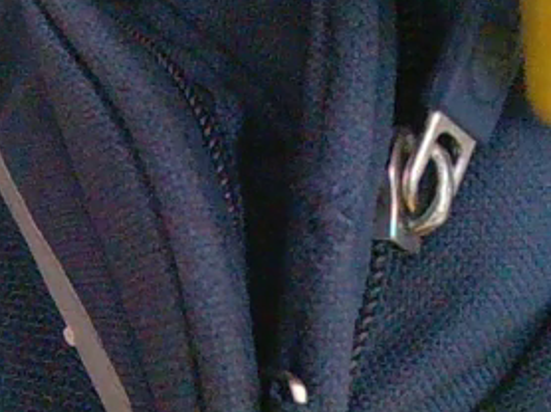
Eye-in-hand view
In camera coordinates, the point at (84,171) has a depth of 9.0 centimeters.
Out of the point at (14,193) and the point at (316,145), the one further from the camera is the point at (14,193).
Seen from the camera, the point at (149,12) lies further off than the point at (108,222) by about 3.5 centimeters.
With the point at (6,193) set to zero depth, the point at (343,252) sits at -8.1 centimeters.
